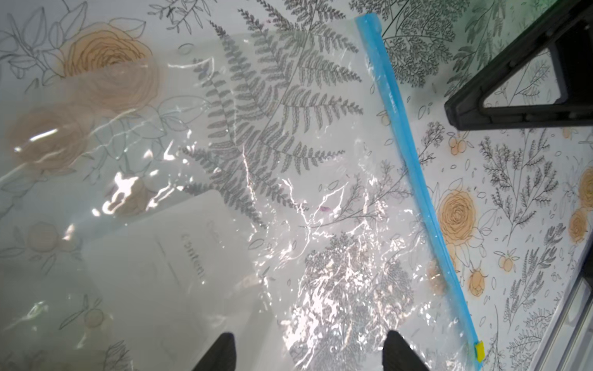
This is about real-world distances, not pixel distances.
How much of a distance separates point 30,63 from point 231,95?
0.286ft

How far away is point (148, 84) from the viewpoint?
13.8 cm

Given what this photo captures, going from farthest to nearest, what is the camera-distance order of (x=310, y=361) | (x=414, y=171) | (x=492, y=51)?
(x=492, y=51), (x=414, y=171), (x=310, y=361)

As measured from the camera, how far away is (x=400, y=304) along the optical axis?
18.2cm

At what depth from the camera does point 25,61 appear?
4.86 inches

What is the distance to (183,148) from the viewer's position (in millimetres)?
142

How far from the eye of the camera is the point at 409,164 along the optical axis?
0.607 feet

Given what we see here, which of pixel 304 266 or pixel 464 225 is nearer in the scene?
pixel 304 266

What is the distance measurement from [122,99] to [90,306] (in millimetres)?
96

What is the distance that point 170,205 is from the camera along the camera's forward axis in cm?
13.9

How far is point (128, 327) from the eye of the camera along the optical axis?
0.132 meters

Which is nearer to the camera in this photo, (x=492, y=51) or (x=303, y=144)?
(x=303, y=144)

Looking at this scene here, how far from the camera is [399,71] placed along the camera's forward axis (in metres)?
0.184

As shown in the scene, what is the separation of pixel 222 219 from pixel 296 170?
0.167 feet

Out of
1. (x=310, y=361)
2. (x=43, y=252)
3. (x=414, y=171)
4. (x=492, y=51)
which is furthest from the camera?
(x=492, y=51)

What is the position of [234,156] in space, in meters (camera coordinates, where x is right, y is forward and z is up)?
(-0.034, 0.150, 0.015)

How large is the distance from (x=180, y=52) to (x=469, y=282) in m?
0.250

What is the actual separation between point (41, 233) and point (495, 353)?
319 mm

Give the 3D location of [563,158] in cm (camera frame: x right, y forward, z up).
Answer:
(25.4, 23.9, 2.4)

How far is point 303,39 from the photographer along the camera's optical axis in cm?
16.3

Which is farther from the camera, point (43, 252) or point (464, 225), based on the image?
point (464, 225)

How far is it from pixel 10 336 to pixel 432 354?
0.811 feet

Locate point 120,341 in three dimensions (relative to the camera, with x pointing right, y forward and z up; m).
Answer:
(-0.088, 0.131, -0.073)
